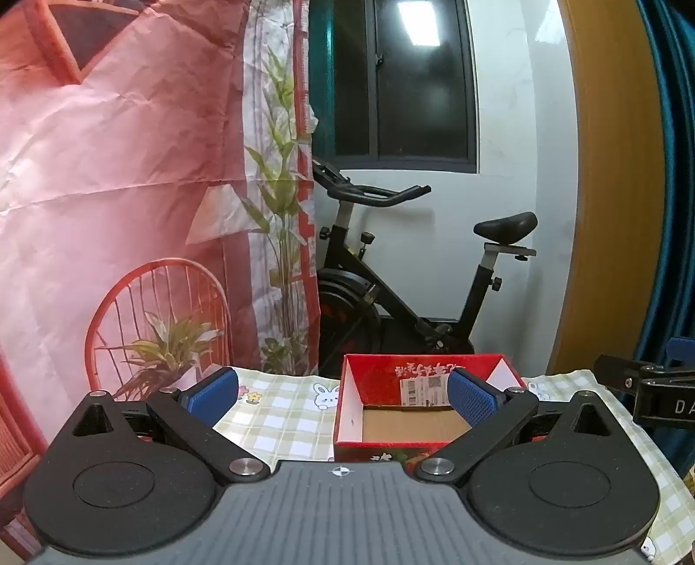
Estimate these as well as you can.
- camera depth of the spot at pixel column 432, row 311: 1.54 metres
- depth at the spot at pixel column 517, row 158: 1.20 metres
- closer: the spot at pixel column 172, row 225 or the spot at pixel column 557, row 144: The spot at pixel column 172, row 225
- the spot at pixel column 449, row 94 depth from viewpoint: 1.33 metres
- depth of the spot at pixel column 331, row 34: 1.44 metres
